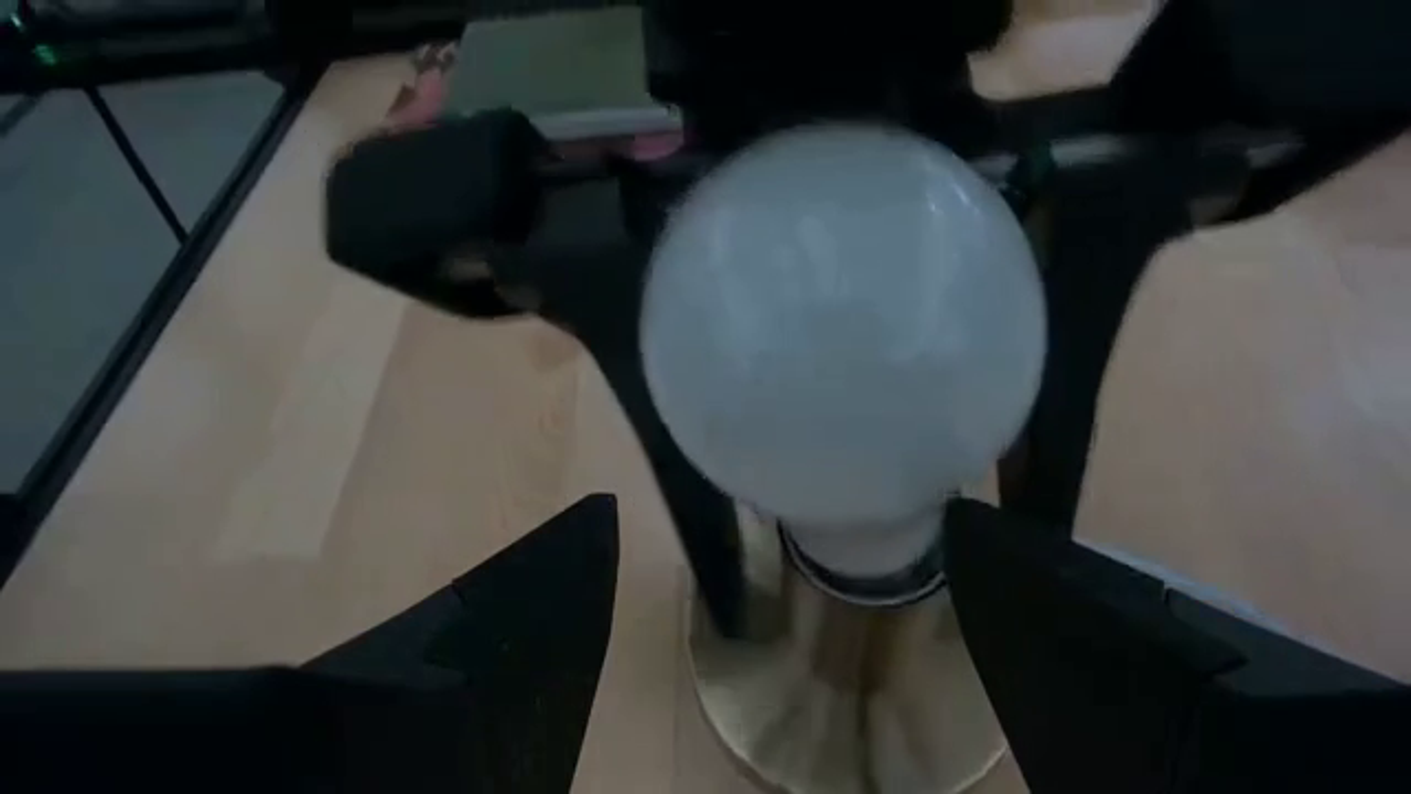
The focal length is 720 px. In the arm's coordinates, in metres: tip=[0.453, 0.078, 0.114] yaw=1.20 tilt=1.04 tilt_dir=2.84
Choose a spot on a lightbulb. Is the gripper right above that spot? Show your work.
Lightbulb: at (838, 331)
Going straight down, the gripper lands at: (799, 721)
Gap right in the image ≈ 0.010 m
Gap up in the image ≈ 0.016 m
Image right, in the arm's axes = (cos(yaw), sin(yaw)) = (cos(1.20), sin(1.20)) = (0.362, 0.932)
Image up, in the arm's axes = (-sin(yaw), cos(yaw)) = (-0.932, 0.362)
Move = gap right * image right + gap up * image up = 0.010 * (0.362, 0.932) + 0.016 * (-0.932, 0.362) = (-0.011, 0.015) m
New position = tip + move = (0.453, 0.078) + (-0.011, 0.015) = (0.442, 0.093) m
Length of the move = sqrt((-0.011)^2 + 0.015^2) = 0.019 m
Lined up (within 0.02 m)? 0.019 < 0.02, so yes
